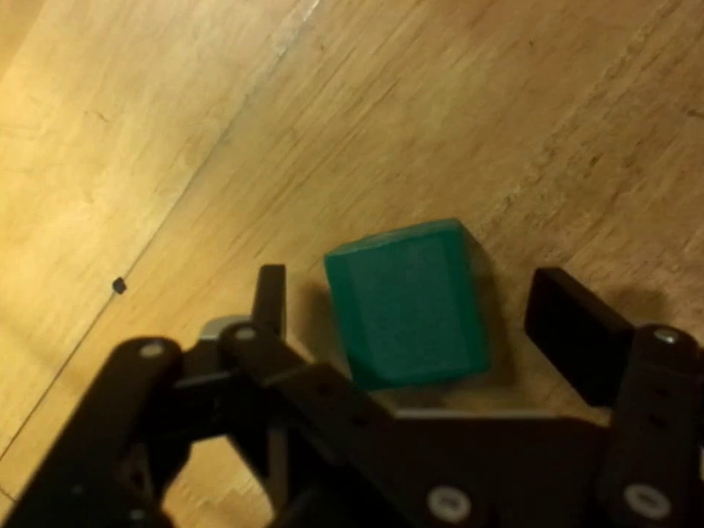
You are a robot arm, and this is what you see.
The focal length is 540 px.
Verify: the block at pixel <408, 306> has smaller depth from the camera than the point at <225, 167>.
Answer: Yes
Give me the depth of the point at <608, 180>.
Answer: Estimated at 17.3 cm.
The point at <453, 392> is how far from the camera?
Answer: About 18.7 cm from the camera.
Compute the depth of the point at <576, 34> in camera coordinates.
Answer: 17.0 cm or so.
